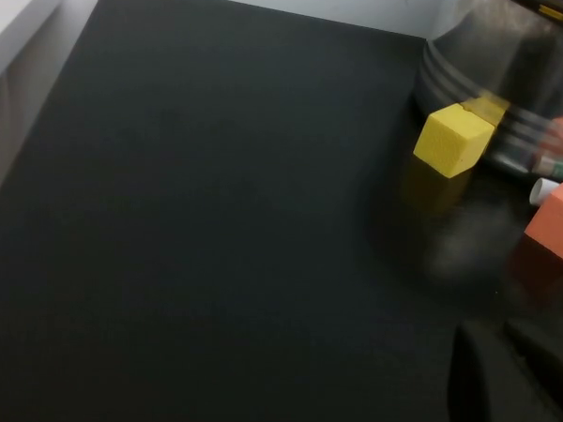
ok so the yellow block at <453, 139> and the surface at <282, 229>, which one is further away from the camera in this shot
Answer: The yellow block at <453, 139>
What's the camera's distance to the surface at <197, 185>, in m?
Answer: 0.37 m
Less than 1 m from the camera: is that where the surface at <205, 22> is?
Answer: Yes
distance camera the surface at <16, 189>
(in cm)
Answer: 33 cm
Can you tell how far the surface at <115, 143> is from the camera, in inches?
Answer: 15 in
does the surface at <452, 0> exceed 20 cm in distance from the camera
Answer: Yes
